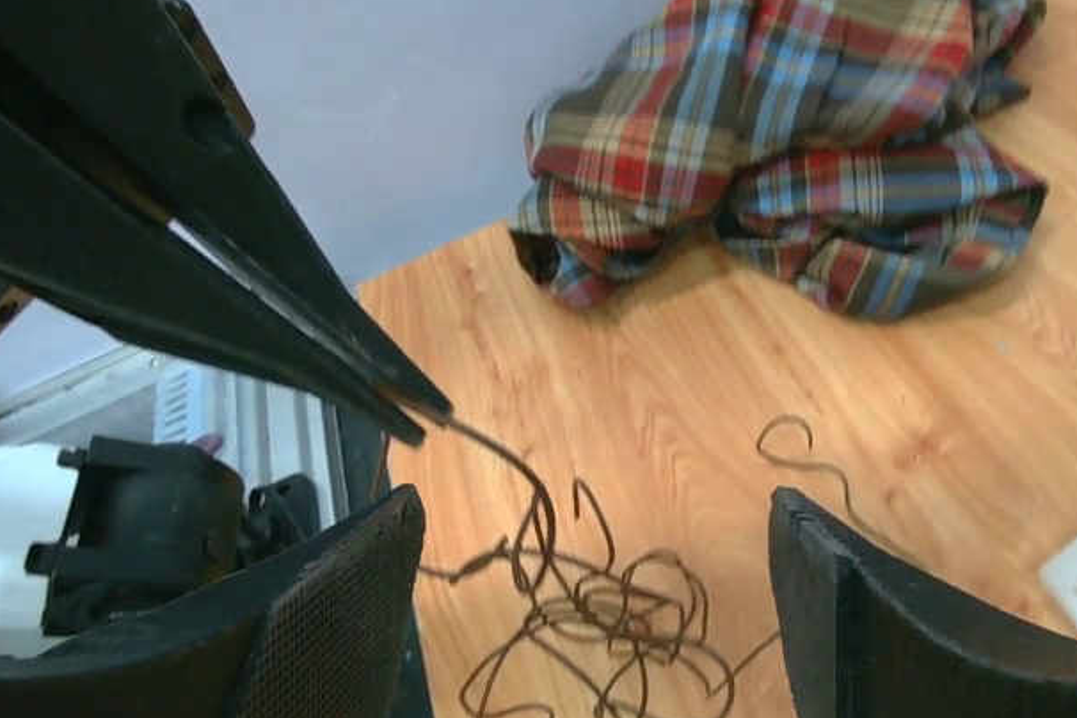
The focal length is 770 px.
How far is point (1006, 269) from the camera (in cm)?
44.9
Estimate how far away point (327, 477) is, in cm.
49.0
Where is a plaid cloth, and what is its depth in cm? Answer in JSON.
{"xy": [768, 123], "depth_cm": 42.5}
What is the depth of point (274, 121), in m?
0.53
